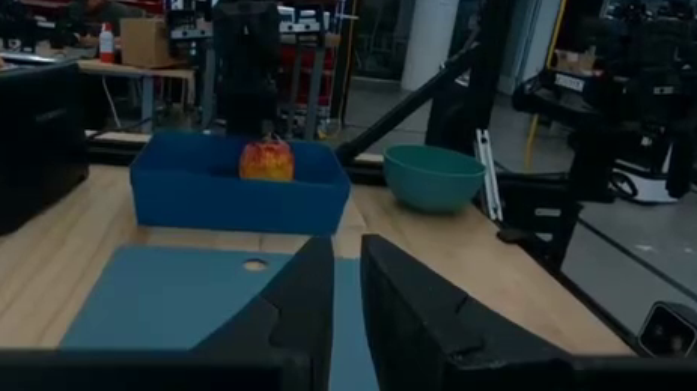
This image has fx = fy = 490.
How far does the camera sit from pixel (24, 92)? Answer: 478 mm
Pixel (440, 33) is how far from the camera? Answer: 5360 mm
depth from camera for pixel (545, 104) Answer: 900 mm
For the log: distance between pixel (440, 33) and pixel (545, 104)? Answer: 4785 mm
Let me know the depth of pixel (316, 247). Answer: 98 mm
